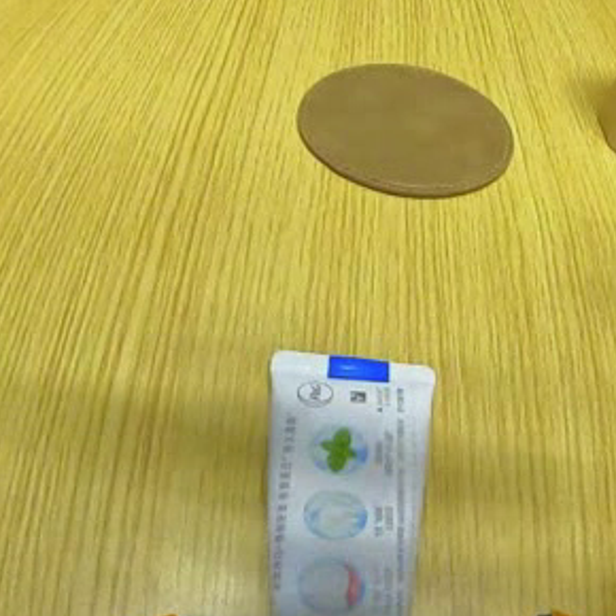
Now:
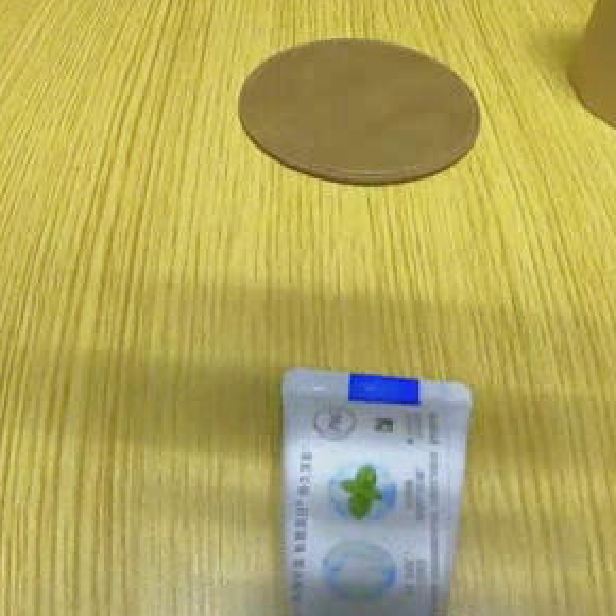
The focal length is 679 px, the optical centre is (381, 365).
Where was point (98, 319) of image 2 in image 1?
[154, 288]
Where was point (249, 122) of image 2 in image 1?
[305, 130]
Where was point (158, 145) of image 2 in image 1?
[223, 142]
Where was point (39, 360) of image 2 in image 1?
[97, 317]
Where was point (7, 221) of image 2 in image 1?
[79, 195]
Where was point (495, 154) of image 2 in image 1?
[524, 180]
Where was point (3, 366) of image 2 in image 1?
[63, 320]
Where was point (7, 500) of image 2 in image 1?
[52, 437]
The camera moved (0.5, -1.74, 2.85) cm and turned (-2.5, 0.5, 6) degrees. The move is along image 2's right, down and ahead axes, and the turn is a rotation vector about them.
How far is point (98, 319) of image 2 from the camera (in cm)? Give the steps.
Match in image 1: (154, 288)
Lens distortion: too large to triangulate
Estimated depth ~ 22.2 cm
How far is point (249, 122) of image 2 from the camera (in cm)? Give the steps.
Match in image 1: (305, 130)
Lens distortion: too large to triangulate
Estimated depth ~ 27.5 cm
